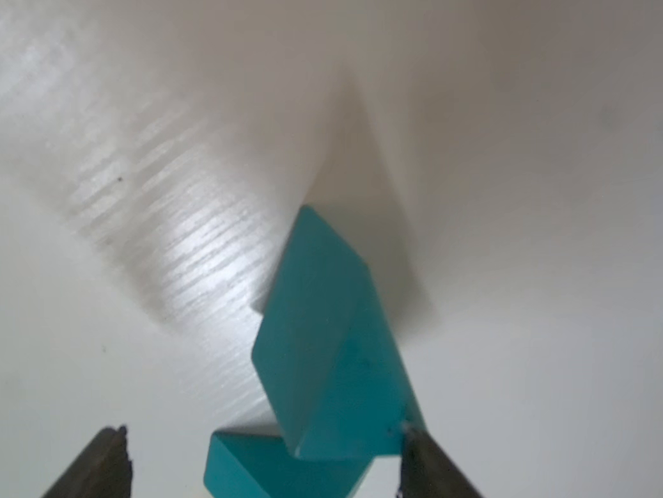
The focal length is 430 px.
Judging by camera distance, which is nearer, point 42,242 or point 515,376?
point 42,242

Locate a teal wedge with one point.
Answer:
(329, 345)

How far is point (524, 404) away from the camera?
0.514 ft

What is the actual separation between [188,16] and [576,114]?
0.08m

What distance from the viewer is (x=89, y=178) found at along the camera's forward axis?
84 millimetres

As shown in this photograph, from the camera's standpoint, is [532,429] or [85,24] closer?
[85,24]

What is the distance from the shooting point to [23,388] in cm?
11.4

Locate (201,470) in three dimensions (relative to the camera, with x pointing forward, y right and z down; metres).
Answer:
(0.150, -0.046, 0.072)

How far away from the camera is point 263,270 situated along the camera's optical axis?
0.11 meters

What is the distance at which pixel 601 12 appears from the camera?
8.8cm

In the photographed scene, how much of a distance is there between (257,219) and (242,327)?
0.03 m

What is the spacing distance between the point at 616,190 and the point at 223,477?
5.27 inches

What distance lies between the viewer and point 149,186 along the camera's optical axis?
0.290 ft

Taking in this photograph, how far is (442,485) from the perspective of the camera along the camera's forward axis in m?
0.08

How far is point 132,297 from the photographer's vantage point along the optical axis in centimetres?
10.4

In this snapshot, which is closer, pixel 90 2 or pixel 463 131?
pixel 90 2

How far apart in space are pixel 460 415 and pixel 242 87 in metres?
0.12

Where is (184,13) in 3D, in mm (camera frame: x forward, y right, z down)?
(71, -27, -40)
